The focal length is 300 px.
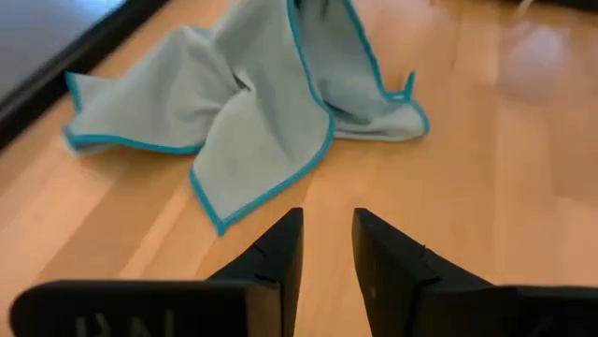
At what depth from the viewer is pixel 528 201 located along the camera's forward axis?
237 millimetres

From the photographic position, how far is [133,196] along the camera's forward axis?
0.736 feet

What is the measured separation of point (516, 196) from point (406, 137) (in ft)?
0.317

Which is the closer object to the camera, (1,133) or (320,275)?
(320,275)

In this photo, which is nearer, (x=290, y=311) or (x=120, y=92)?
(x=290, y=311)

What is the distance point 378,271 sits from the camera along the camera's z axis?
0.253 feet

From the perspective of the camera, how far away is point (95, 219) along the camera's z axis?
213 mm

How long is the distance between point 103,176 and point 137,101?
0.064 m

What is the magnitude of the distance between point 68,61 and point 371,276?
1.092 feet

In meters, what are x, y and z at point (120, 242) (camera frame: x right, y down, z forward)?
(-0.124, 0.049, 0.205)

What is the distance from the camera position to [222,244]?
8.16 inches

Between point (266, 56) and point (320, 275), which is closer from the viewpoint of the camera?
point (320, 275)

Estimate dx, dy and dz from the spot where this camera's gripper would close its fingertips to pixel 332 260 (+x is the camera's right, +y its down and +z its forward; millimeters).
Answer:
(10, 41, 95)

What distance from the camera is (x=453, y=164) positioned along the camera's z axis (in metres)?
0.253

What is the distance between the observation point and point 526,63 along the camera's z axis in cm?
33.1

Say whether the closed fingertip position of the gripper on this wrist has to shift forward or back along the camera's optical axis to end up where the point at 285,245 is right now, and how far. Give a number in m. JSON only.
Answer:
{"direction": "back", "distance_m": 0.035}

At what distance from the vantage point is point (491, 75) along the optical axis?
317 mm

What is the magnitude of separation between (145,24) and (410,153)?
1.045 feet

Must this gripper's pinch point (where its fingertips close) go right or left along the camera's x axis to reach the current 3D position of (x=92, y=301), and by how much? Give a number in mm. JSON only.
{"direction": "left", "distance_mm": 34}

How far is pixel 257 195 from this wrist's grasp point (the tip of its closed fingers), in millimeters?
125

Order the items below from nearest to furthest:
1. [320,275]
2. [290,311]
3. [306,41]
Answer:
[290,311] < [320,275] < [306,41]

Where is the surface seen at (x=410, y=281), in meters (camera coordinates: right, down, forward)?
(0.022, 0.022, 0.061)

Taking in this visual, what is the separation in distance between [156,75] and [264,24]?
0.102m

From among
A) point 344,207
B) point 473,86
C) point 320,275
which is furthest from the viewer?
point 473,86

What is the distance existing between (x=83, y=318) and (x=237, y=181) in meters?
0.198

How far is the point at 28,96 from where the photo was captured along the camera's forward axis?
0.254 metres

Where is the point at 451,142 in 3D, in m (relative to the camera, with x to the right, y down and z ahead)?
(0.132, -0.025, 0.265)
